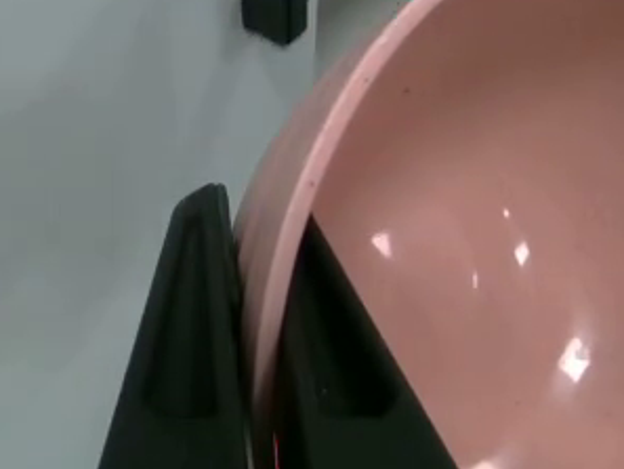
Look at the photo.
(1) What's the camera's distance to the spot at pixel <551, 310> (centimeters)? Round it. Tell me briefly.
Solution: The spot at pixel <551, 310> sits 17 cm from the camera.
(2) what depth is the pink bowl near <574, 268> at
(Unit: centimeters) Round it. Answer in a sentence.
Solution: The camera's distance to the pink bowl near <574, 268> comes out to 17 cm.
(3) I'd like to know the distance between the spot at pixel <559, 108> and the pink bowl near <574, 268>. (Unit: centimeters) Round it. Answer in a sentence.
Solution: The pink bowl near <574, 268> lies at a distance from the spot at pixel <559, 108> of about 4 cm.
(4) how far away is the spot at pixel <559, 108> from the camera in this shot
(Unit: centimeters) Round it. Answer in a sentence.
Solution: The camera is separated from the spot at pixel <559, 108> by 15 cm.
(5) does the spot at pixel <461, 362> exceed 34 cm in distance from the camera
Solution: No.
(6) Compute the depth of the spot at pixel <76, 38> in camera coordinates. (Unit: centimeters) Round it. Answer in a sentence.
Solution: The distance between the lens and the spot at pixel <76, 38> is 16 cm.
